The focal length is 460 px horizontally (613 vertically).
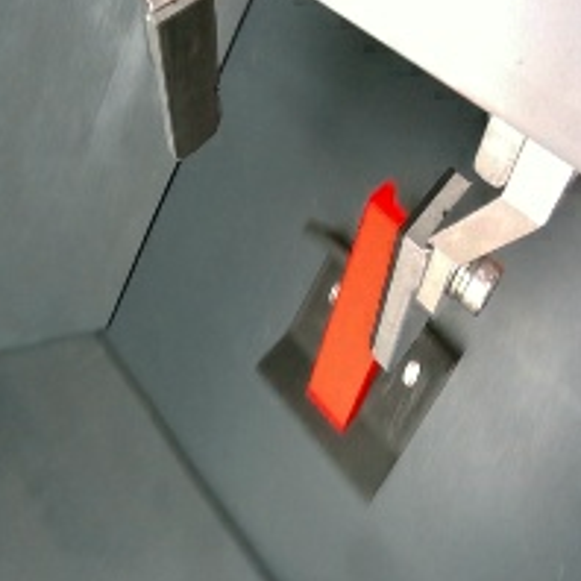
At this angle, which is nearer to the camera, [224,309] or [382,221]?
[382,221]

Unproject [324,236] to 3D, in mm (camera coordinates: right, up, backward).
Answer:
(23, 28, -325)

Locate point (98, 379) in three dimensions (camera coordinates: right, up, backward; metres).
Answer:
(-0.205, -0.072, -0.474)

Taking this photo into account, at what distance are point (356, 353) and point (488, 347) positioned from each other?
4.02 inches

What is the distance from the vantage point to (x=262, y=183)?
420 millimetres

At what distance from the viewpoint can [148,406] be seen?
0.473m

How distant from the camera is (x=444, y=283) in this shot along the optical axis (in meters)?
0.111

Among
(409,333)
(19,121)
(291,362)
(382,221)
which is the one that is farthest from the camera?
(19,121)

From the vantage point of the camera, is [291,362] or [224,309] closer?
[291,362]

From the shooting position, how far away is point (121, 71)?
0.415m

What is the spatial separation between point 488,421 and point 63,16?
1.411ft

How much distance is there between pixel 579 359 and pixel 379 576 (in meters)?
0.193

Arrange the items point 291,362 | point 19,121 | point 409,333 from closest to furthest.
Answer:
point 409,333, point 291,362, point 19,121

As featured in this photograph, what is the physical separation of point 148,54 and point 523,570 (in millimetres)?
439

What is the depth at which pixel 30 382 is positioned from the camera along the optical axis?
465mm

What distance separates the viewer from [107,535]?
407mm

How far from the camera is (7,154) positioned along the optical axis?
417 mm

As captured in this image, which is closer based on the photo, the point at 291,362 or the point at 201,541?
the point at 291,362

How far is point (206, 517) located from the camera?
422 millimetres

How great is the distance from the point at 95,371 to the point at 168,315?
98 mm

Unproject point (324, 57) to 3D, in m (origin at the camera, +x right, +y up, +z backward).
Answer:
(0.028, 0.149, -0.396)

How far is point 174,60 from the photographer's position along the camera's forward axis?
13.3cm

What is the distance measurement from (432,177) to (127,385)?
1.099 feet
